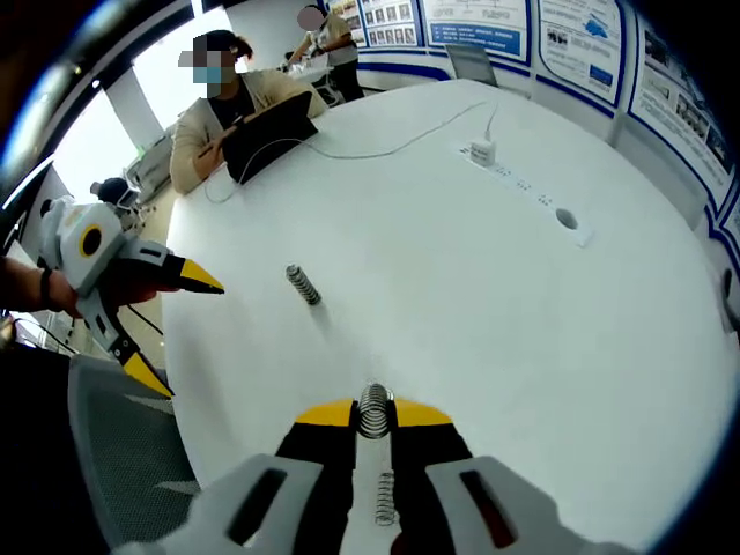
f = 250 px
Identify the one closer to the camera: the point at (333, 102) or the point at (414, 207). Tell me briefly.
Looks like the point at (414, 207).
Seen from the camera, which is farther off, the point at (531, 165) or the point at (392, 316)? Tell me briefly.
Probably the point at (531, 165).
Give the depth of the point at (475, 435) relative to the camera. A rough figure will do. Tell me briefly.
Somewhere near 16 centimeters.
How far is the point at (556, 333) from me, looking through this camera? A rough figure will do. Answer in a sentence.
The point at (556, 333) sits about 19 centimeters away.
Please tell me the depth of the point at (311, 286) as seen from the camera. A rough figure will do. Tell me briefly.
Around 23 centimeters.
